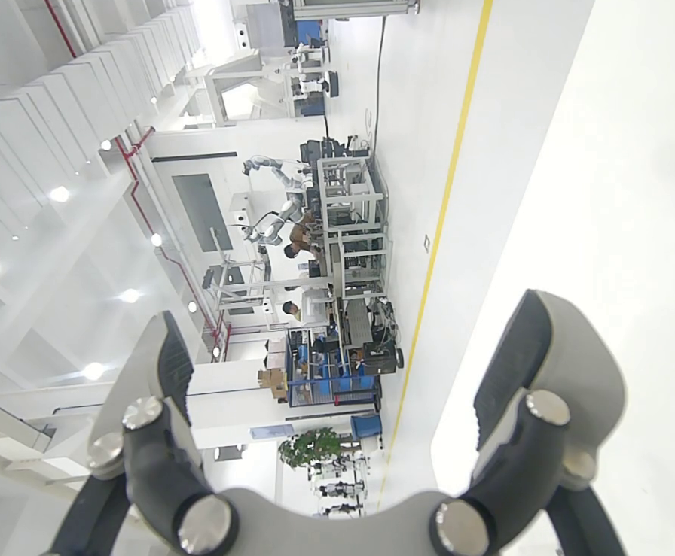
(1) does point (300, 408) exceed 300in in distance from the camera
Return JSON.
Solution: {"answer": false}
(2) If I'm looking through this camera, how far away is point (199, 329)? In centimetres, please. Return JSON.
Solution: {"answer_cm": 755.3}
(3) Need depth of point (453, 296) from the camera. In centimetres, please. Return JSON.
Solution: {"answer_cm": 237.4}
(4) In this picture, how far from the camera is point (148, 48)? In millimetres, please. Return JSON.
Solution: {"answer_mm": 5531}
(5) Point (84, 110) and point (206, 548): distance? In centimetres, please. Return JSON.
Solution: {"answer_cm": 601.6}
